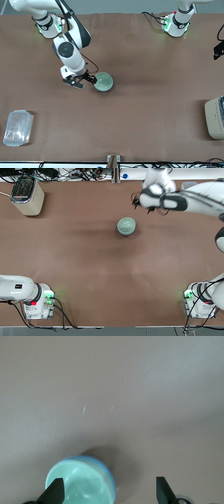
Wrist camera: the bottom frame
do i go right to grab the green bowl at pixel (81, 489)? Yes or no? No
Would the gripper still be short of the green bowl at pixel (81, 489) after advancing 200 mm in the direction it points? Yes or no? No
Which one, up or down in the camera frame, makes the tool point straight at the green bowl at pixel (81, 489)? down
